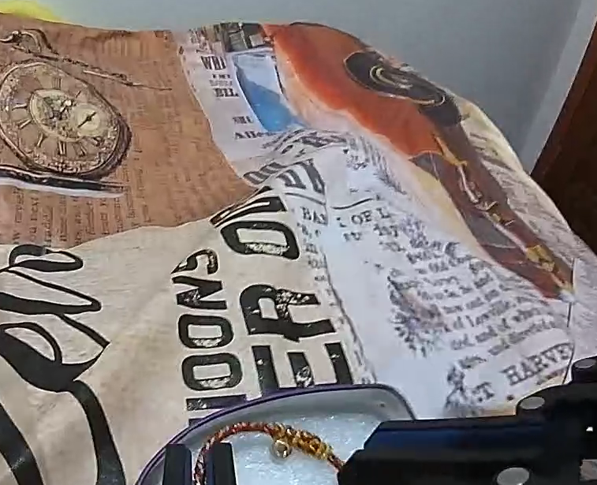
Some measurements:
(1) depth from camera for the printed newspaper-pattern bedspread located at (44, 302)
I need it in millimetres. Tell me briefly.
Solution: Somewhere near 205 mm.
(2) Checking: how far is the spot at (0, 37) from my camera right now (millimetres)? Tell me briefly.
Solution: Around 359 mm.
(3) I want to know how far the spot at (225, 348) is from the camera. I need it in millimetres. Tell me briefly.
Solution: Depth: 186 mm.
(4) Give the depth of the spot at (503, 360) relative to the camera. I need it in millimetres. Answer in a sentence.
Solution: It's about 214 mm away.
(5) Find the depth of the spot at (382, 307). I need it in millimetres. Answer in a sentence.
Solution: It's about 234 mm away.
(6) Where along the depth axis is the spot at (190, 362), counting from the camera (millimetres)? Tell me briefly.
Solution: About 177 mm.
